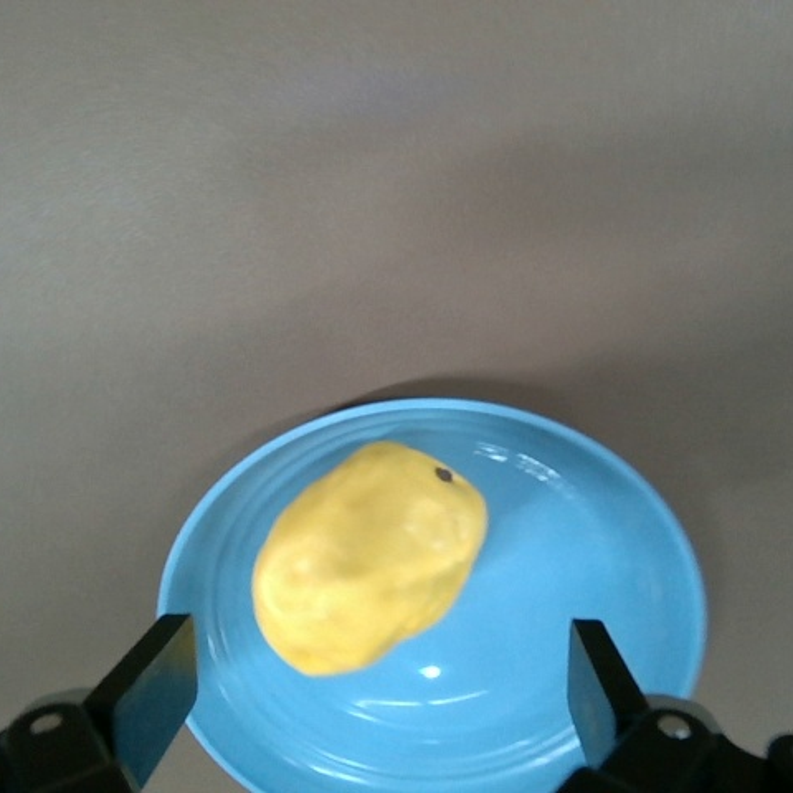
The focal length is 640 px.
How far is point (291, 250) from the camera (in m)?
0.206
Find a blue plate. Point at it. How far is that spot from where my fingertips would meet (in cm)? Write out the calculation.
Where the fingertips would meet: pixel (388, 631), depth ≈ 16.4 cm
Blue plate: pixel (461, 711), depth ≈ 26.1 cm
Forward = object depth - fingertip depth = 26.1 - 16.4 = 9.7 cm
Right of the fingertips ≈ 2.4 cm
Down from the fingertips ≈ 6.8 cm
Distance = √(forward² + right² + down²) = √(9.7² + 2.4² + 6.8²) = 12.1 cm
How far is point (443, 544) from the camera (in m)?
0.192
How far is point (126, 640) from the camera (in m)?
0.256
